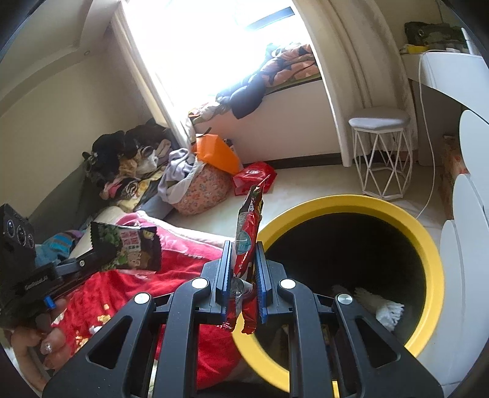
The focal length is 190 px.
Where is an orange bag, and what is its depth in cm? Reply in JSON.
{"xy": [213, 151], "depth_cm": 145.0}
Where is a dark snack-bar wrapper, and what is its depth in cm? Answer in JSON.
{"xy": [138, 245], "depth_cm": 15.6}
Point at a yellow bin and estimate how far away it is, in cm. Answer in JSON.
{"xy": [348, 241], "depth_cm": 26.5}
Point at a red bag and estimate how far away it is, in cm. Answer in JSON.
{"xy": [257, 171], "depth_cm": 149.5}
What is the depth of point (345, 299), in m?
0.07
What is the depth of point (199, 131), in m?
1.79
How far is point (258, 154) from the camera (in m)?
1.62
